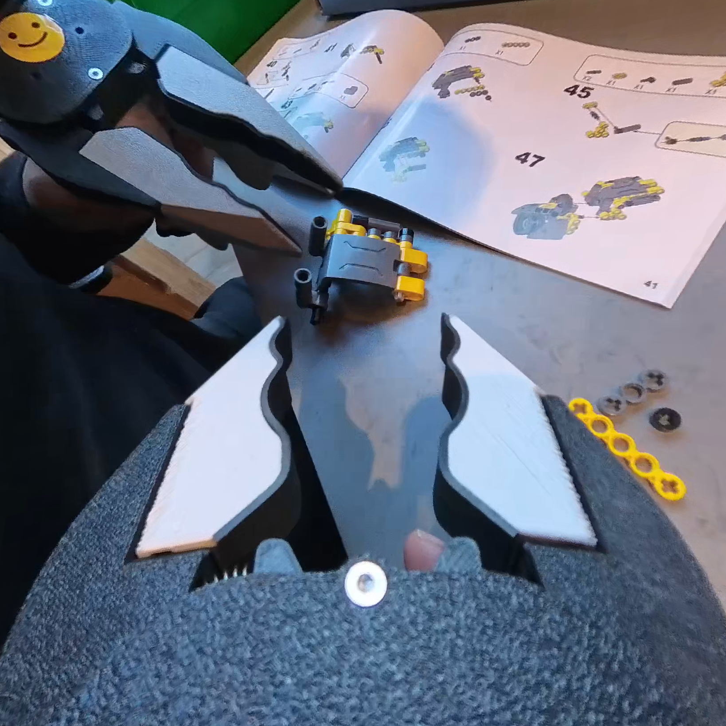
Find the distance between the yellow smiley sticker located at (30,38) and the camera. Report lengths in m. 0.156 metres.
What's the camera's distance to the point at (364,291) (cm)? 18.6 centimetres.
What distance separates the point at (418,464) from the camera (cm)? 14.5 centimetres.
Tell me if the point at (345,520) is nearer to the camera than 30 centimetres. Yes.
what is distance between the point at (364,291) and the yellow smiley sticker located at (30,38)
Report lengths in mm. 182 millimetres.
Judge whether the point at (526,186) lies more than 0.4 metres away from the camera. No.
